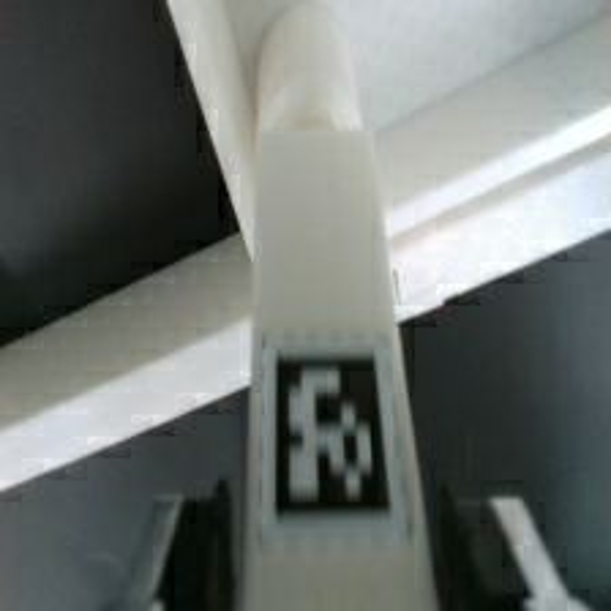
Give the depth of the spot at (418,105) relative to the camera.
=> 15.6 cm
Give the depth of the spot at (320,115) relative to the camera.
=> 12.2 cm
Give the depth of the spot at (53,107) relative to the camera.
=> 15.0 cm
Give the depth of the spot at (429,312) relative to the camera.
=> 20.2 cm
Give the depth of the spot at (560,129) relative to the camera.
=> 13.3 cm
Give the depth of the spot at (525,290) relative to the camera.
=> 20.0 cm
